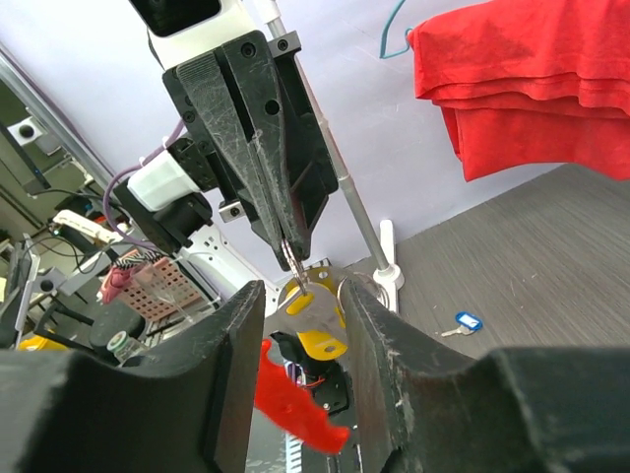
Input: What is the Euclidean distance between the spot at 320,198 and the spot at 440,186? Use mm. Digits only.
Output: 706
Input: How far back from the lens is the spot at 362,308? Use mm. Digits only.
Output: 109
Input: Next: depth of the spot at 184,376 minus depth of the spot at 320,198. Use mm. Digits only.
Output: -176
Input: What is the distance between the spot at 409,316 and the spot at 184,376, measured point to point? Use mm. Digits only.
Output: 675
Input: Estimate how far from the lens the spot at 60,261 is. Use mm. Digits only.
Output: 847
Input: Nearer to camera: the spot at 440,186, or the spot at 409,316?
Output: spot at 409,316
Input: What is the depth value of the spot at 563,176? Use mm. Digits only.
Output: 765
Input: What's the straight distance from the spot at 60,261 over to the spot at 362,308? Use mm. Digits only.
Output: 930
